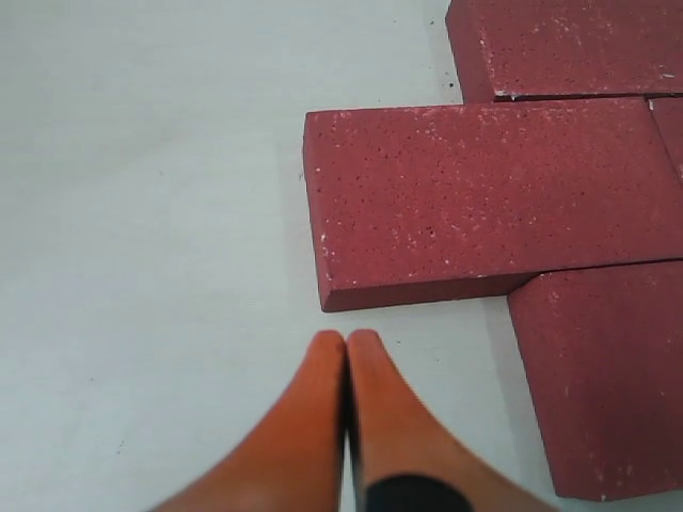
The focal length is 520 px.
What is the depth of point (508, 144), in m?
0.343
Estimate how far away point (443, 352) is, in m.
0.333
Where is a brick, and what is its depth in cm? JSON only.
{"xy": [456, 202], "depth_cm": 32.1}
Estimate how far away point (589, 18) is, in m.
0.401
